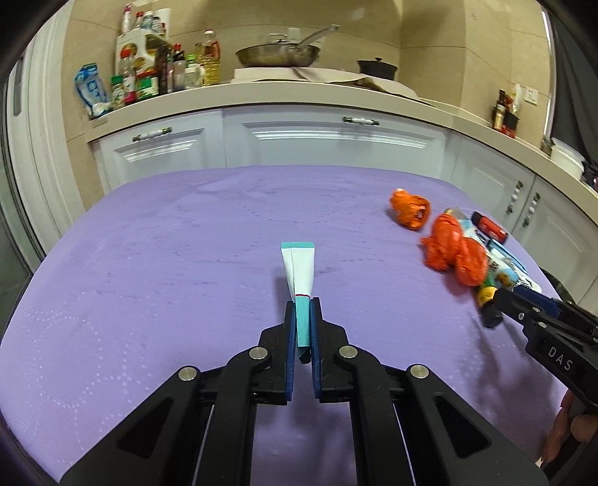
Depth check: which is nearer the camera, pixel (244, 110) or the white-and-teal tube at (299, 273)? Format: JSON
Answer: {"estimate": "white-and-teal tube at (299, 273)"}
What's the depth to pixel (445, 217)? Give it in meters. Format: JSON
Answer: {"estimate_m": 0.216}
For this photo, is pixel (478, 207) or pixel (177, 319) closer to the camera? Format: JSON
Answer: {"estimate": "pixel (177, 319)"}
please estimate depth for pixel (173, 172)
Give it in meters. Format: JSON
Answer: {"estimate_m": 0.399}
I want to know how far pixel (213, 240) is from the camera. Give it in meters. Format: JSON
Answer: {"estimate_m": 0.232}
